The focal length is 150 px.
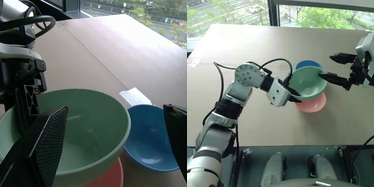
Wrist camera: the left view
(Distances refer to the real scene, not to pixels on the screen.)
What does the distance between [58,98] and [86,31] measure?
533mm

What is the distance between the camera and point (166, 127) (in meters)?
0.091

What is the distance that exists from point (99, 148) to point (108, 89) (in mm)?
239

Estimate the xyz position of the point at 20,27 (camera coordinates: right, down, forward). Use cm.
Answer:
(-8.8, -7.9, 18.7)

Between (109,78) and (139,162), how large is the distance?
26.6 centimetres

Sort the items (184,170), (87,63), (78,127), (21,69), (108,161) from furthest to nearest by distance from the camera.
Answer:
(87,63), (78,127), (21,69), (108,161), (184,170)

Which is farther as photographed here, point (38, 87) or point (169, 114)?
point (38, 87)

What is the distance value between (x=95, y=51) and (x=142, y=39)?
10.20 inches

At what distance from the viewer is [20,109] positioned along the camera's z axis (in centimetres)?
16.8

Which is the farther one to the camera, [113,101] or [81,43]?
[81,43]

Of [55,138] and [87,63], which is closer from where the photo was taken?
[55,138]

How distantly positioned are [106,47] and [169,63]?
9.42 inches

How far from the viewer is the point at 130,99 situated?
394 millimetres

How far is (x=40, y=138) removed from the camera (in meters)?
0.064

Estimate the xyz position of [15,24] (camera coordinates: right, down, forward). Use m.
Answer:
(-0.080, -0.072, 0.160)

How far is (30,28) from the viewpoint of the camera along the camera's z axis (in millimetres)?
197

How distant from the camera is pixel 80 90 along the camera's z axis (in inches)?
8.31

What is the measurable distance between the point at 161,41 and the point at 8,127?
70.7 centimetres

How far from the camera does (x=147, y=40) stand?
663 mm

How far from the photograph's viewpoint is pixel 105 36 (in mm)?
649

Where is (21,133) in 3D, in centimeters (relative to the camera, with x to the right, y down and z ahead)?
(-7.6, 4.2, 16.3)

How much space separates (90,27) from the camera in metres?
0.695

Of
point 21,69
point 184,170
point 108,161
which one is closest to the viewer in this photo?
point 184,170
